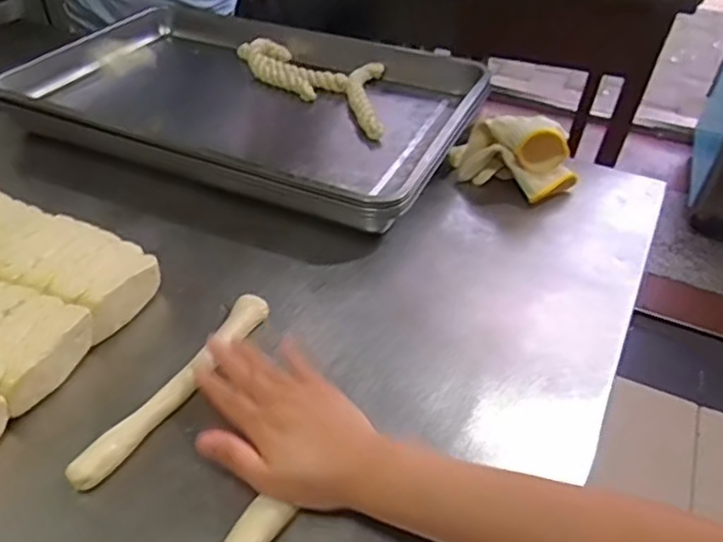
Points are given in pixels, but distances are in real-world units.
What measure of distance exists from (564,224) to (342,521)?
0.438 m

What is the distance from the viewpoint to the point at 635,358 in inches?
55.37

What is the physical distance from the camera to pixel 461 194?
76.5 centimetres

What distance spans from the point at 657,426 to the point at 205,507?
1.152 m

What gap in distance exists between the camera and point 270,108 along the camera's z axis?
0.907 meters

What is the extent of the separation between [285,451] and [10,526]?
19.8 cm

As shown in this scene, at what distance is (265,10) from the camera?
4.425 feet

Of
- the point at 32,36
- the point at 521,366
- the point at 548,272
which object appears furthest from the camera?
the point at 32,36

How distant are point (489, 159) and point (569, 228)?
0.410 ft

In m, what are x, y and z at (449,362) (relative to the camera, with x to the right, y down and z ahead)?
(0.082, 0.086, 0.596)

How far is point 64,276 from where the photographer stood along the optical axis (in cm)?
54.1

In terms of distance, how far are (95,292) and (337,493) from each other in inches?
10.96

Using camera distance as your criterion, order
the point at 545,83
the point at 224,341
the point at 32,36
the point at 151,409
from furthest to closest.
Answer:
1. the point at 545,83
2. the point at 32,36
3. the point at 224,341
4. the point at 151,409

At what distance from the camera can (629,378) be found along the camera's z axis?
135.6 cm

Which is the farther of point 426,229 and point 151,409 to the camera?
point 426,229

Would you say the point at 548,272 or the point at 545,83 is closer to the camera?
the point at 548,272

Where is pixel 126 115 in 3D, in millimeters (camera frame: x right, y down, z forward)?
(-341, -224, 892)

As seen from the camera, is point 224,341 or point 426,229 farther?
point 426,229

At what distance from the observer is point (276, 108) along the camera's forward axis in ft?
2.966

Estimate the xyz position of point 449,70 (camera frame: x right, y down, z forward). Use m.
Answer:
(0.125, -0.290, 0.915)

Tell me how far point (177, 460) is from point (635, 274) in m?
0.465

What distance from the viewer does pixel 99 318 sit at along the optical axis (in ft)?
1.742

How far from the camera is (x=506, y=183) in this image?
75.6cm
